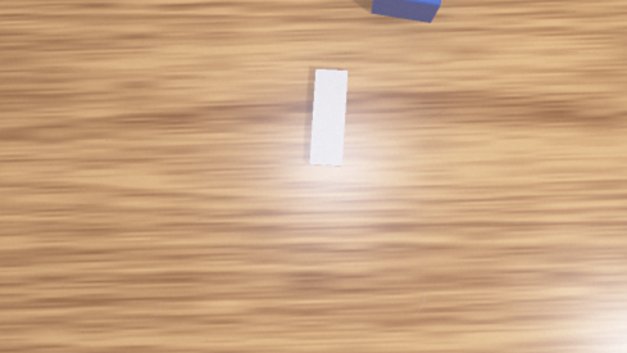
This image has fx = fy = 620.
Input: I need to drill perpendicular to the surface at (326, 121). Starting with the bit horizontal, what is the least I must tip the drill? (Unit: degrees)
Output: 90°
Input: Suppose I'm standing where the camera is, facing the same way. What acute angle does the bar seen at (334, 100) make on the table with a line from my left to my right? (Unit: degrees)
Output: 86°
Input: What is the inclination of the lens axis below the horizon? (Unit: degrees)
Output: 88°
